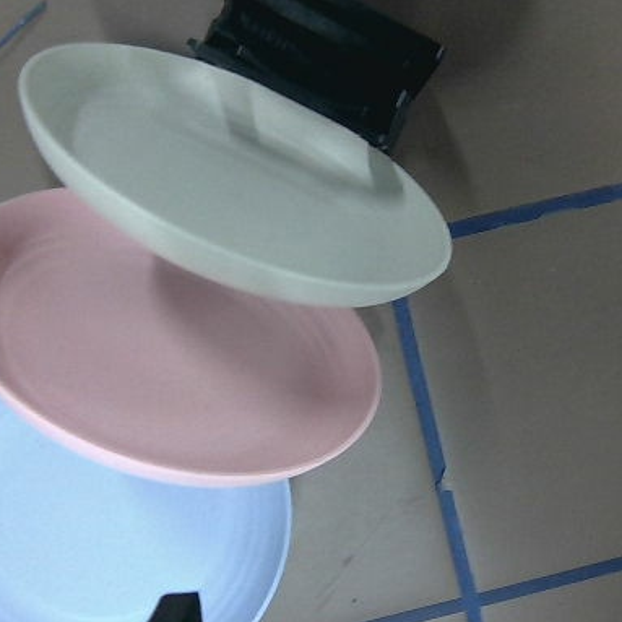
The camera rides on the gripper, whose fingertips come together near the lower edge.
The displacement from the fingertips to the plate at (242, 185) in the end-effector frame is 7.5 cm to the left, 10.8 cm up and 21.8 cm forward.
